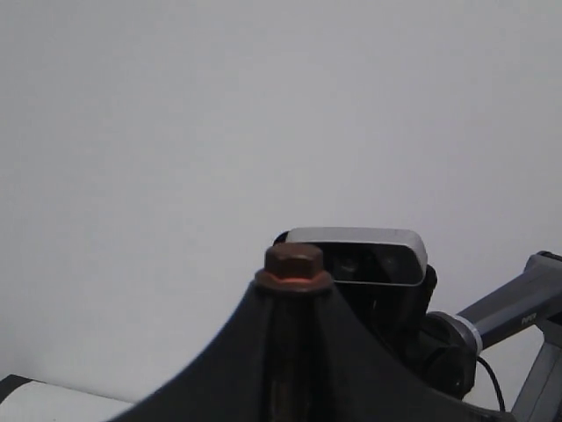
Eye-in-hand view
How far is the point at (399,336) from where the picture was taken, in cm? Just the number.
24.9
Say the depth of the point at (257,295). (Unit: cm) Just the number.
10.4
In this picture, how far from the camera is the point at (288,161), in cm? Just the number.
62.2
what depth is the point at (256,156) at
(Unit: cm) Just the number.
62.5
